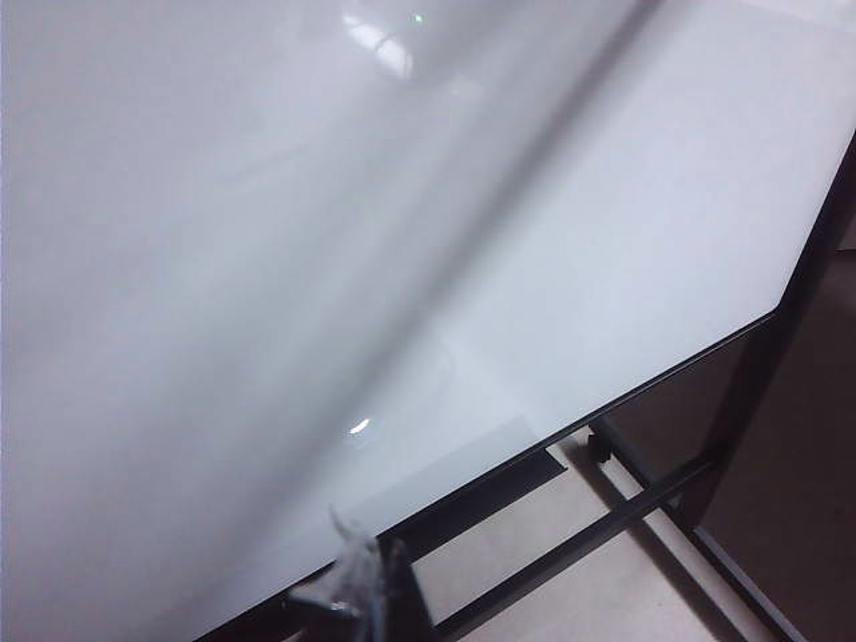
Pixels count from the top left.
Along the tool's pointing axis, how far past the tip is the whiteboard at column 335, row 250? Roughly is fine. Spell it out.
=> Twenty-four centimetres.
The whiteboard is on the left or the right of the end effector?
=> Left.
